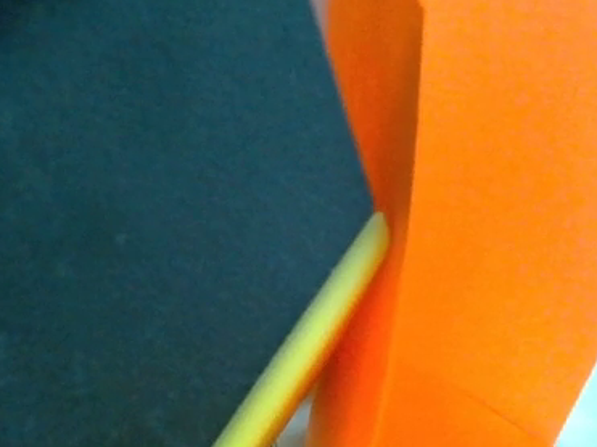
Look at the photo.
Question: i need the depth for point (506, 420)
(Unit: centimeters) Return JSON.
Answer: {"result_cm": 10.1}

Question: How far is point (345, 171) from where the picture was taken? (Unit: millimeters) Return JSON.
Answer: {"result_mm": 54}

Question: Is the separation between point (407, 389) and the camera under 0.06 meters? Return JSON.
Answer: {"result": false}

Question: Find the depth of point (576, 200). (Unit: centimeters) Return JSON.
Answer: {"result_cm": 10.9}

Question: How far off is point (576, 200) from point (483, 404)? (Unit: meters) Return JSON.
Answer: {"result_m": 0.038}

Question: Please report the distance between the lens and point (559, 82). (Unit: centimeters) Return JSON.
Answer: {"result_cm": 11.2}

